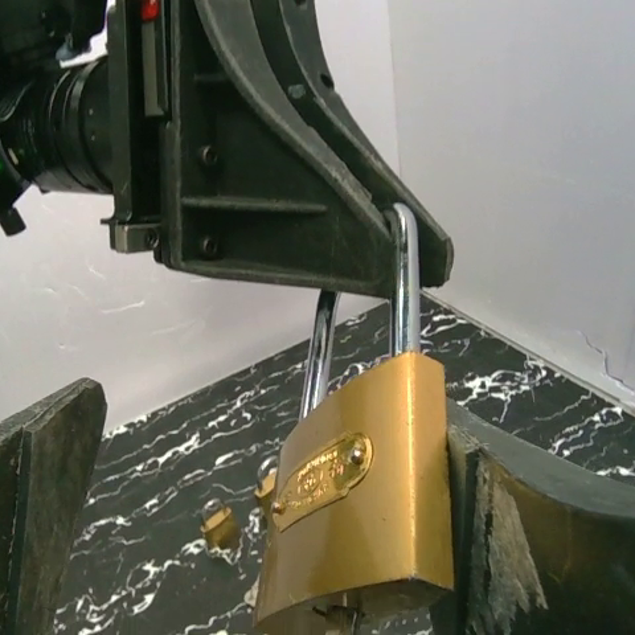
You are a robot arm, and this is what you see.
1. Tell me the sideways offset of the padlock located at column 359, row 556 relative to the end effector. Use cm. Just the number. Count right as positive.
2.2
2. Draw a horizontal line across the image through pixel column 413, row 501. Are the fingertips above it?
yes
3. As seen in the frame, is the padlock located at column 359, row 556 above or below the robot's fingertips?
below
